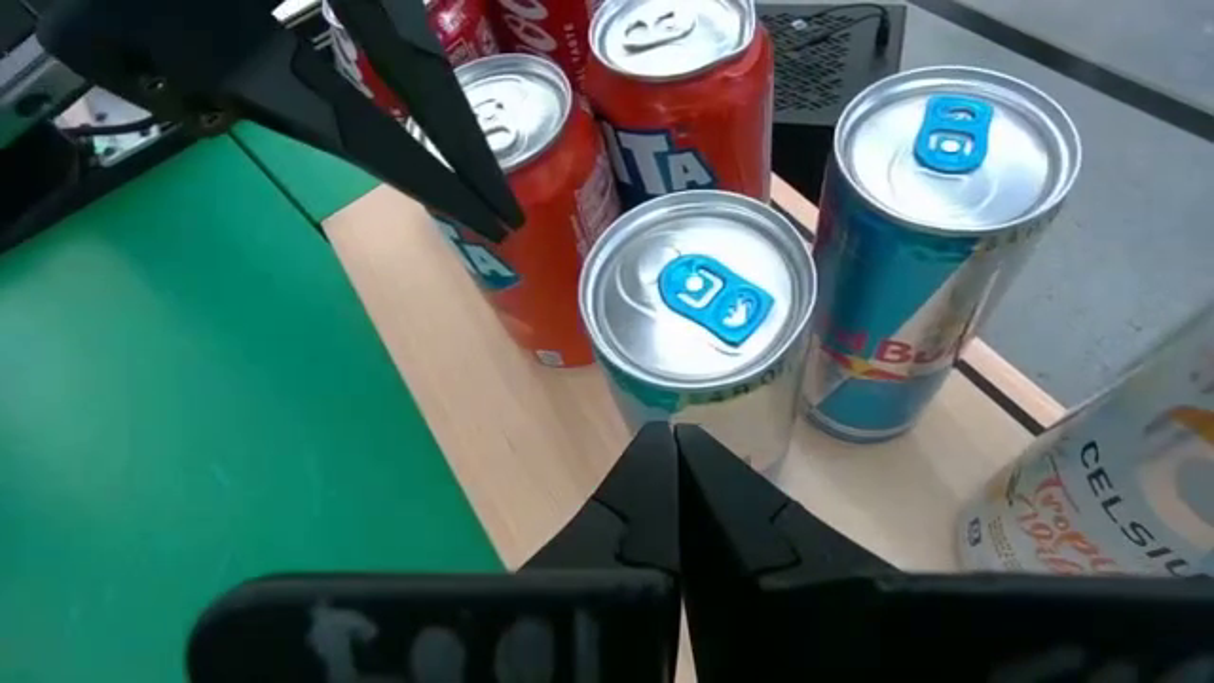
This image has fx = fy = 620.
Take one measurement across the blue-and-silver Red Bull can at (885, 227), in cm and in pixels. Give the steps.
True span ≈ 5.4 cm
Edges: (823, 185), (994, 302)
Apparent span = √((994 - 823)² + (302 - 185)²) = 207 px
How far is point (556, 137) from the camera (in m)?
0.186
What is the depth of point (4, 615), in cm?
32.9
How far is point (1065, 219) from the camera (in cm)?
116.3
